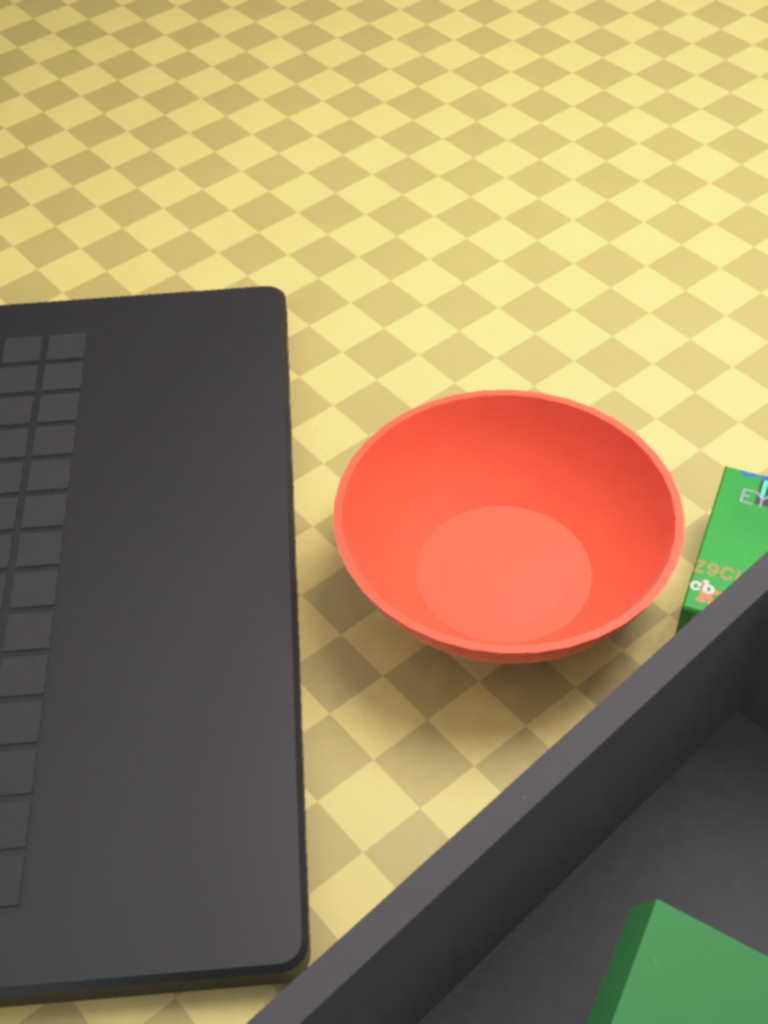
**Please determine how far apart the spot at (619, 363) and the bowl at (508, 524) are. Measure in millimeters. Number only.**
108

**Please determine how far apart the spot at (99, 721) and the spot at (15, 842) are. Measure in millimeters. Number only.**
48

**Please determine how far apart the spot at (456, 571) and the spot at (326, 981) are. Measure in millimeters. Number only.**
198

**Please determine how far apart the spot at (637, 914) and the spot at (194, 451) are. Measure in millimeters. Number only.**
258

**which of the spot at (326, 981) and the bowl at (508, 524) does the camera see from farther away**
bowl at (508, 524)

